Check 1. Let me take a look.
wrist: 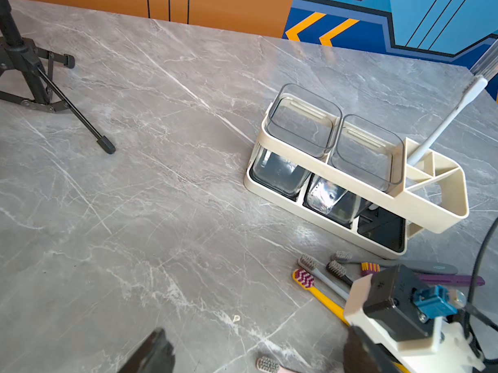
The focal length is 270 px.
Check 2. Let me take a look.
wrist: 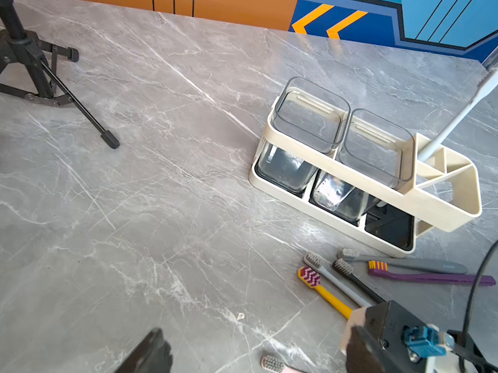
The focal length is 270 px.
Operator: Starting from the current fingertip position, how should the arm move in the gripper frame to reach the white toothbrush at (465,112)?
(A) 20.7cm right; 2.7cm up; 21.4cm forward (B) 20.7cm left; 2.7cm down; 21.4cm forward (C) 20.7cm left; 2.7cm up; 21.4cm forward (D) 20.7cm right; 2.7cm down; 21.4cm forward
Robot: (A) 20.7cm right; 2.7cm up; 21.4cm forward
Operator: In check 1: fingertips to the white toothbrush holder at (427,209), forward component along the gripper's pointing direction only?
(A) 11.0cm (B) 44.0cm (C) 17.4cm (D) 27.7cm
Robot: (C) 17.4cm
